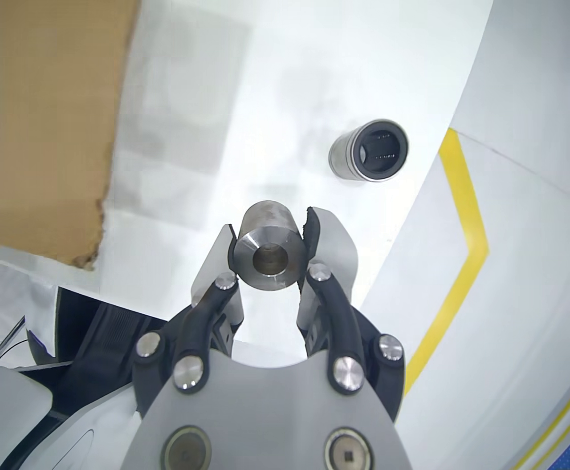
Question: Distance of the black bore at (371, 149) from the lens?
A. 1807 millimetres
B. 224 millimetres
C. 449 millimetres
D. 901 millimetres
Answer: B

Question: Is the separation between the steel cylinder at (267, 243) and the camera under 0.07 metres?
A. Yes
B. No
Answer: B

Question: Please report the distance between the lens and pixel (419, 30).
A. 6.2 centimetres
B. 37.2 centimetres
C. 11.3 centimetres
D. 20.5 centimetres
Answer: D

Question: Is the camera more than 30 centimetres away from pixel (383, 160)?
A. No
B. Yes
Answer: A

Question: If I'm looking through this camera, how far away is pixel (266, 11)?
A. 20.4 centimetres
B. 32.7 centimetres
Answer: A

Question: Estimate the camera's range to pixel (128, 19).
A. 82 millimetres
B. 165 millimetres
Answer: A

